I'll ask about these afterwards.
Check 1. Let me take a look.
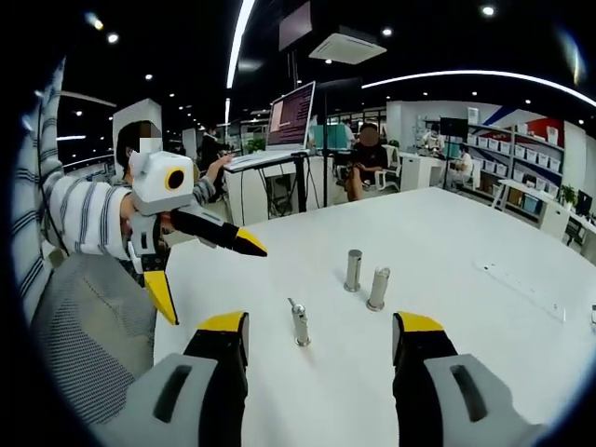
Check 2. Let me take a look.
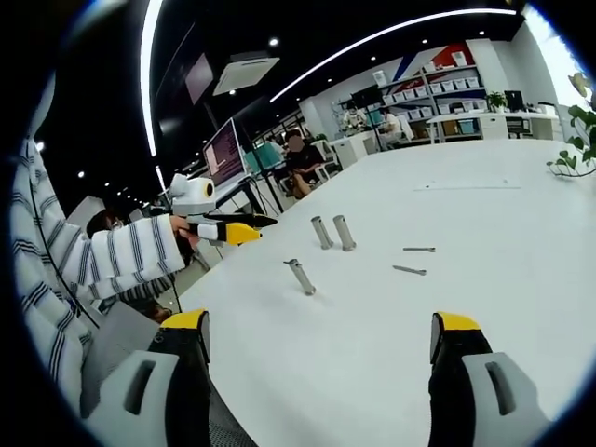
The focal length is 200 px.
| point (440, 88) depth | 10 ft |
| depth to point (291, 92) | 16 ft |
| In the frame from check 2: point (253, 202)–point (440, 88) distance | 17 ft |
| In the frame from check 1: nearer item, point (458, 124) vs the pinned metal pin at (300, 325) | the pinned metal pin at (300, 325) |
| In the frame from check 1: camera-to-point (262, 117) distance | 16 ft |
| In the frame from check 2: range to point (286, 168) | 8 ft |
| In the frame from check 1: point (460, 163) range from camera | 10 ft |
